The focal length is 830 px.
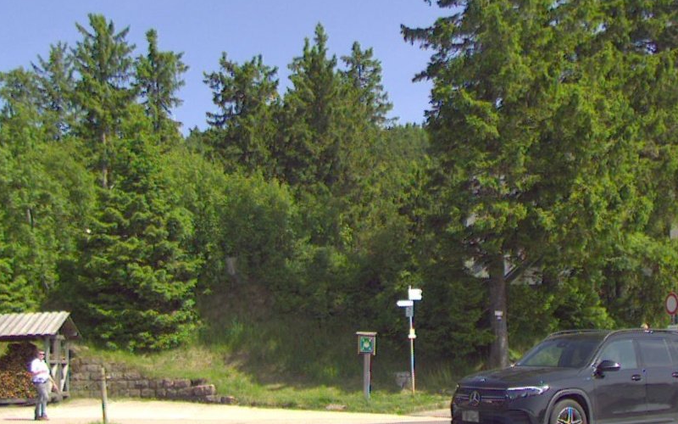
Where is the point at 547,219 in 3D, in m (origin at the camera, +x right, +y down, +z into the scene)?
(5.81, 0.23, 23.94)

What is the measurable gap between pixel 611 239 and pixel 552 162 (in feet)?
11.2

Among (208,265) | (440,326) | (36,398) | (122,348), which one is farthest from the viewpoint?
(208,265)

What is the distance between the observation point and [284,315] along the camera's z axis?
29.8 metres

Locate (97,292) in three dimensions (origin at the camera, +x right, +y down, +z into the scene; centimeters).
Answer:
(-865, 274, 2934)

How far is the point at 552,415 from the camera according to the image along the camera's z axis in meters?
11.4

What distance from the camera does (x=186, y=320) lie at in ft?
97.4

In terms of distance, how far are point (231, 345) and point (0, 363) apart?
7593mm

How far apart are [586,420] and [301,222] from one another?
24.5 metres

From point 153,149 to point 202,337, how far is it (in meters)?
7.08

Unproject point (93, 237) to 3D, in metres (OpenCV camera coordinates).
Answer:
(-8.67, 0.85, 29.21)

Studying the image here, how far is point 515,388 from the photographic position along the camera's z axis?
38.3 ft

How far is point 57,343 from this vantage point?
2706cm

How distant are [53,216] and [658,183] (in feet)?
79.9

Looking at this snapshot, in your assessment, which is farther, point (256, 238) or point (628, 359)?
point (256, 238)

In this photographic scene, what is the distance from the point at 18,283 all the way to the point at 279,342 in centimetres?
984

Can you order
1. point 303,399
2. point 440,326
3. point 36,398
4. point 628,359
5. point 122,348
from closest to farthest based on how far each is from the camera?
1. point 628,359
2. point 36,398
3. point 303,399
4. point 440,326
5. point 122,348

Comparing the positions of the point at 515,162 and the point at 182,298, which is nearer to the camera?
the point at 515,162

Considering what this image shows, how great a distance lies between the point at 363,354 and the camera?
78.4ft

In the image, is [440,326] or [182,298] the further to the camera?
[182,298]

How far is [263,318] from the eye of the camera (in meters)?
29.8

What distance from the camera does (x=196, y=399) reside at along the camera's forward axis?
25072 millimetres

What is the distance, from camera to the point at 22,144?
109 feet
